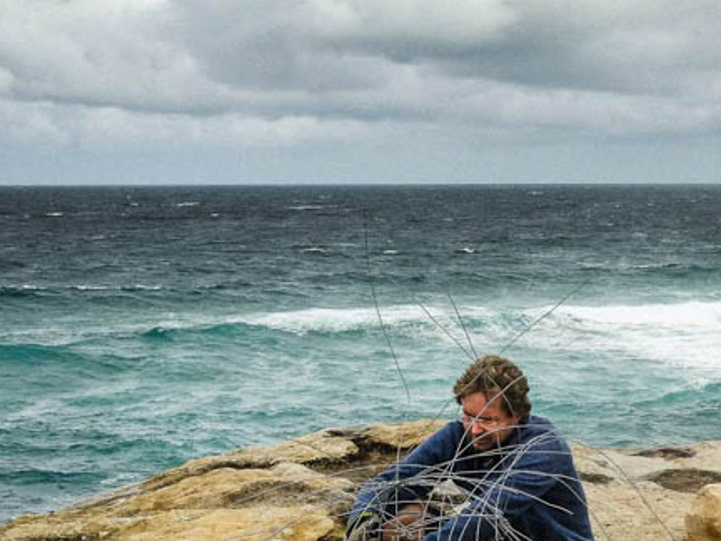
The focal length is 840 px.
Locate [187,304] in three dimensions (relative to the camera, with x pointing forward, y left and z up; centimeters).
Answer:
(2889, 554, -118)

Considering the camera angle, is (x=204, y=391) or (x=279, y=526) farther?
(x=204, y=391)

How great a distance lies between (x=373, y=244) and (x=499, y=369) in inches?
1880

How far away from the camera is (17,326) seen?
985 inches

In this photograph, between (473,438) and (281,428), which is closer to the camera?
(473,438)

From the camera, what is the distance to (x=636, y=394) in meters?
14.7

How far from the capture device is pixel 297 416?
1498 cm

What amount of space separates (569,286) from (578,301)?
3.91 meters

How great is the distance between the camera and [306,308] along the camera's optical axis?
27706mm

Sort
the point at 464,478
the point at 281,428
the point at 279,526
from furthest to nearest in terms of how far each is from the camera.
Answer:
the point at 281,428, the point at 279,526, the point at 464,478

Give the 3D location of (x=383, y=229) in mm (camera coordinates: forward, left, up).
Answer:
(67749, -1975, 3169)

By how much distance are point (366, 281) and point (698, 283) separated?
12631mm

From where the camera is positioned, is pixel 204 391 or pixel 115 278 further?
pixel 115 278

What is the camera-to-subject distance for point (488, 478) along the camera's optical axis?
3.62 m

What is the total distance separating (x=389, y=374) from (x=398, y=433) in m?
9.68

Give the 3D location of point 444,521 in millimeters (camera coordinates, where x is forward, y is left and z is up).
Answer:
(3663, -375, -1111)

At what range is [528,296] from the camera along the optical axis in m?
29.1

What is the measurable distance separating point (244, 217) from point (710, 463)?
240 ft

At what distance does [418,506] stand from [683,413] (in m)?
10.9

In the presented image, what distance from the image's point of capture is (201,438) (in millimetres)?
14000

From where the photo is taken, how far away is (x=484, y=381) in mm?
3767

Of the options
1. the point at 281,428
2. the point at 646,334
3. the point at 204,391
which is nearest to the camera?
the point at 281,428

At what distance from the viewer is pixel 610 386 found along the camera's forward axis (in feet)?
50.7
